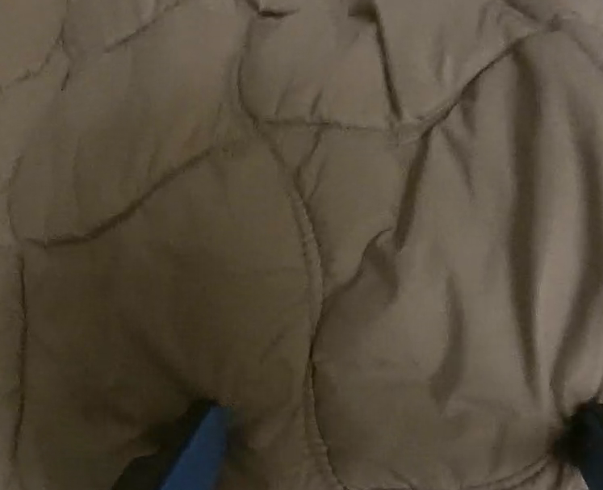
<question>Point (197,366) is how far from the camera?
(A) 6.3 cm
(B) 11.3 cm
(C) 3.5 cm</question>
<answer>B</answer>
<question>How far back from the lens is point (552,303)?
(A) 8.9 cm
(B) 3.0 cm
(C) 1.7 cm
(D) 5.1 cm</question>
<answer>A</answer>
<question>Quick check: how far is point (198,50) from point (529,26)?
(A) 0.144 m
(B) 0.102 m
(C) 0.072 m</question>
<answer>B</answer>
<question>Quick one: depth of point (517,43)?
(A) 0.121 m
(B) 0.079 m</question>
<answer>A</answer>
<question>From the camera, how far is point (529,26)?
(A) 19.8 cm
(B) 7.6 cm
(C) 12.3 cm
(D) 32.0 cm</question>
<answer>C</answer>
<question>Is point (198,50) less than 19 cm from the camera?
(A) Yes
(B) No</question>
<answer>A</answer>
